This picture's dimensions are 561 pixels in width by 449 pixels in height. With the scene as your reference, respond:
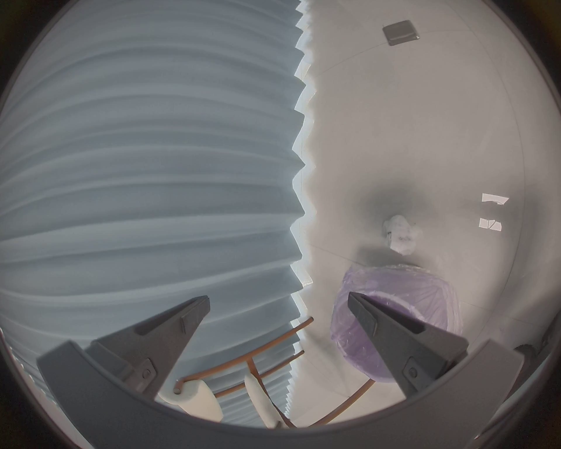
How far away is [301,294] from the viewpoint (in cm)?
78.7

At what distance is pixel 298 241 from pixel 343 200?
12.63 inches

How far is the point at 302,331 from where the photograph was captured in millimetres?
806

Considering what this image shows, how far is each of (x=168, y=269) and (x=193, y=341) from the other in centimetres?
37.9

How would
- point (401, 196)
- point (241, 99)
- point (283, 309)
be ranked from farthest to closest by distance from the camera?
point (283, 309)
point (241, 99)
point (401, 196)

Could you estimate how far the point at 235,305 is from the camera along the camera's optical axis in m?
0.551

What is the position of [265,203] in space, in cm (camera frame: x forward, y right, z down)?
(57.5, -5.9, -8.0)

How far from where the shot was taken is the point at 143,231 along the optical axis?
1.142 ft

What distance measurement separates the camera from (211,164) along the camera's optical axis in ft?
1.501

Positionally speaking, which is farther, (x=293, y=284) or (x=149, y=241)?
(x=293, y=284)

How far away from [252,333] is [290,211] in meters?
0.602

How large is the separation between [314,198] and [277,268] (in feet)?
1.267

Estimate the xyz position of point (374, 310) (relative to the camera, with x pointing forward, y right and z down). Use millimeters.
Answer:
(60, 46, 42)

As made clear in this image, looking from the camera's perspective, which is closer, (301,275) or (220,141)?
(220,141)

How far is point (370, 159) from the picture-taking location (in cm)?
41.4

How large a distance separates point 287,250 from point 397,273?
475 mm

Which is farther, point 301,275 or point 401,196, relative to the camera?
point 301,275

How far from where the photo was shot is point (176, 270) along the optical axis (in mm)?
428

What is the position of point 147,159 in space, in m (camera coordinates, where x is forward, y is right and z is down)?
(0.325, -0.382, -0.186)

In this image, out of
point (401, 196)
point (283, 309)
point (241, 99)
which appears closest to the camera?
point (401, 196)

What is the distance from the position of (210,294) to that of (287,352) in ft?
2.254

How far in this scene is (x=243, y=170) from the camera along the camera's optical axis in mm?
541

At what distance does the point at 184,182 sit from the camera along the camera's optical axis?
452 millimetres
